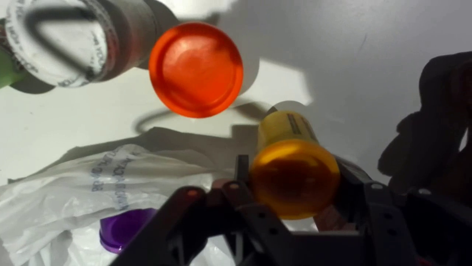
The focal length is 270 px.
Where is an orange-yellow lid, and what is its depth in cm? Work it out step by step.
Position in the image: (195, 62)
Edges: (179, 25), (213, 115)
Size in the image = √((213 - 179)² + (115 - 25)²) = 96 px
Actual size ≈ 5.0 cm
Distance from the camera = focal length × actual size / size in the image = 270 × 5.0 / 96 = 14.1 cm
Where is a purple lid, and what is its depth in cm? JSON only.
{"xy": [120, 226], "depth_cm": 20.9}
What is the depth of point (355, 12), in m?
0.185
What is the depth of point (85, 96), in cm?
20.4
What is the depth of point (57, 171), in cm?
17.2
